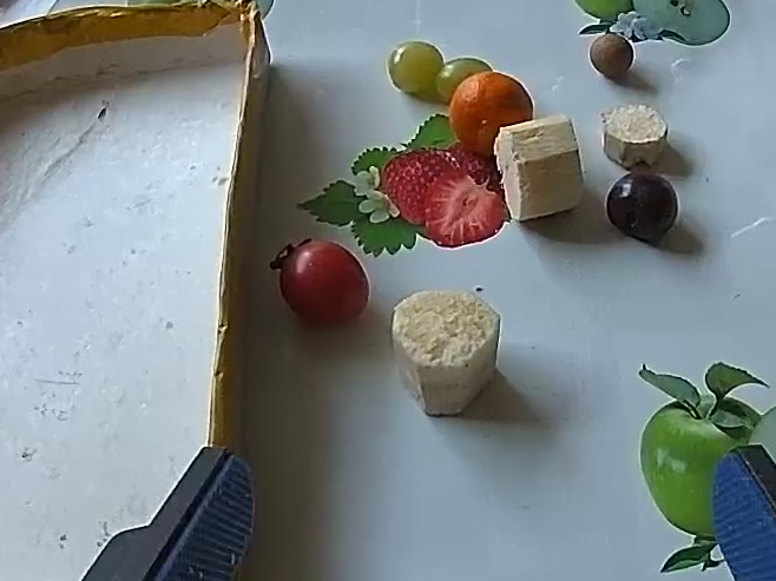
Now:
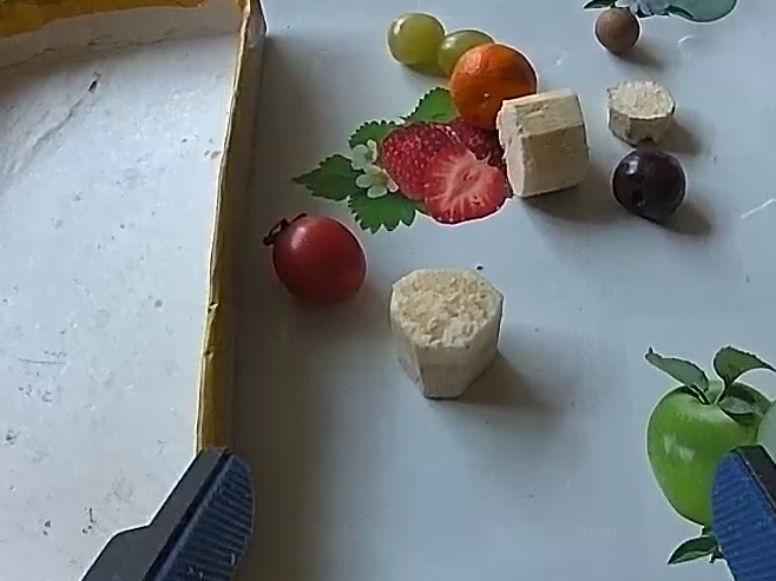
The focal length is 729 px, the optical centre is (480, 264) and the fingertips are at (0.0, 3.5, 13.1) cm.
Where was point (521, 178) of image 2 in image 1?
[518, 202]
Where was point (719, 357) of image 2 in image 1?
[711, 373]
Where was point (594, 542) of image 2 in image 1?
[591, 550]
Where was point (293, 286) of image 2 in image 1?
[298, 309]
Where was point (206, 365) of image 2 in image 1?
[216, 384]
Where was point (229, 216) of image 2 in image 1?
[236, 241]
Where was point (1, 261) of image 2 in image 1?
[15, 284]
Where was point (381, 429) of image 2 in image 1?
[384, 444]
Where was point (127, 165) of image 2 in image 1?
[137, 192]
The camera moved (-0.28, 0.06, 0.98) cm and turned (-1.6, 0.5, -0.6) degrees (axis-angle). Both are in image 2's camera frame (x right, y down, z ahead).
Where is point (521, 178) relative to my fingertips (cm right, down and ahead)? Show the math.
Match in image 1: (518, 202)
Lens distortion: too large to triangulate
Depth by eye: about 27.1 cm
Right of the camera = (x - centre x) * depth / focal length = (521 - 480) * 27.1 / 729 = 1.5 cm
Down from the camera = (y - centre y) * depth / focal length = (178 - 264) * 27.1 / 729 = -3.2 cm
From the fingertips = (right, down, depth) - fingertips = (1.5, -3.2, 27.1) - (0.0, 3.5, 13.1) = (1.5, -6.7, 14.0) cm
If I closed now, would that point be between the fingertips? no
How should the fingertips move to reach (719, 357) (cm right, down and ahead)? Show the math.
Match in image 1: (711, 373)
Lens distortion: small
Without the rotation = (711, 373) rotated by (1.6, -0.5, 0.6) degrees = (702, 354)
Shift in x = 702 - 719 = -17 px
Pixels from centre = 702 - 480 = 222 px
Depth = (focal length * move right - pixels from centre * move ahead) / shift = (729 * (-0.28) - 222 * 0.98) / (-17) = (-204.12 - 217.56) / (-17) = -421.68 / (-17) = 24.8 cm
Right of the camera: about 8.5 cm
Down from the camera: about 3.3 cm
From the fingertips = (right, down, depth) - fingertips = (8.5, 3.3, 24.8) - (0.0, 3.5, 13.1) = (8.5, -0.2, 11.7) cm
If I closed now, would that point be between the fingertips? no
